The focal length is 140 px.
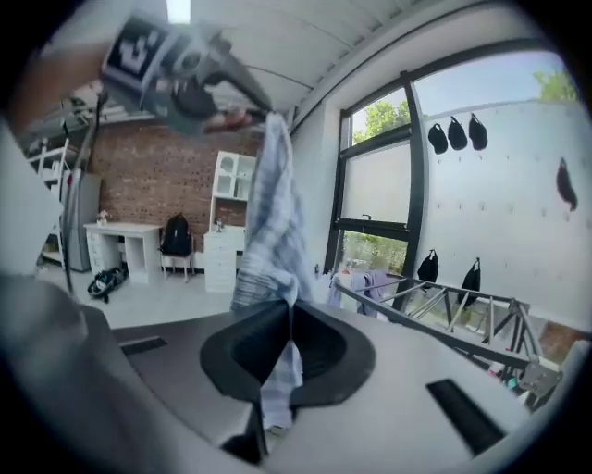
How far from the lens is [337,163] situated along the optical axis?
5.077 ft

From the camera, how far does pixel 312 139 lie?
164.5cm

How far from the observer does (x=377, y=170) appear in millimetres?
1125

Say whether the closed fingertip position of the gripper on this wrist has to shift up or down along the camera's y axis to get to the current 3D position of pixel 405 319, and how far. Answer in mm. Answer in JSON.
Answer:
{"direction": "down", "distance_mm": 154}

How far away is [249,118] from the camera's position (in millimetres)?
131

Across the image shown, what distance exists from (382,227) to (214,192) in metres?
2.049

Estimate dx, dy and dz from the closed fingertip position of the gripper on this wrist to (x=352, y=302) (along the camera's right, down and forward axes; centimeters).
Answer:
(28.5, 27.0, 47.8)

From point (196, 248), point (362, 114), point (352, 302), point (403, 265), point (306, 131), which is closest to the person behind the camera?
point (352, 302)

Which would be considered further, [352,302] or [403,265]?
[403,265]

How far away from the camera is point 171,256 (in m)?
1.530

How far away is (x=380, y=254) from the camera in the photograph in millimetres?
1121

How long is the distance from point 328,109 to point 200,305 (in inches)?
110.15

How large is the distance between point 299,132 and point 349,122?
2.875ft

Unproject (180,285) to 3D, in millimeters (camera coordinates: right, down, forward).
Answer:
(-1548, 724, 1553)

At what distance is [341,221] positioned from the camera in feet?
4.913

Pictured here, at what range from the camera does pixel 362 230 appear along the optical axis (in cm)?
124.0

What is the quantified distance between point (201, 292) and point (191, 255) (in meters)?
0.704

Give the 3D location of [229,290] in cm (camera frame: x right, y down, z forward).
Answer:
(-84.6, 76.3, 169.7)

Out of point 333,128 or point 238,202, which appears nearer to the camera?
point 333,128

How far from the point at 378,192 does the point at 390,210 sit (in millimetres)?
217

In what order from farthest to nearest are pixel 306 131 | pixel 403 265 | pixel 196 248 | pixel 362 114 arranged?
pixel 196 248
pixel 306 131
pixel 362 114
pixel 403 265

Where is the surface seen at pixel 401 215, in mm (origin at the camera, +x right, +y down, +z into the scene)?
(841, -138, 920)

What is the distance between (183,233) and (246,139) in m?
1.825

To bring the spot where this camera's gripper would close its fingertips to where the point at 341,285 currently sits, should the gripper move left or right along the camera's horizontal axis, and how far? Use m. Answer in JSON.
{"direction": "right", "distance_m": 0.192}

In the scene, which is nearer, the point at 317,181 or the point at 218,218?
the point at 317,181

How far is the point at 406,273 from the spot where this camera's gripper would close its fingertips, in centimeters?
109.0

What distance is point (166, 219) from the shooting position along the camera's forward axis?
174.9 cm
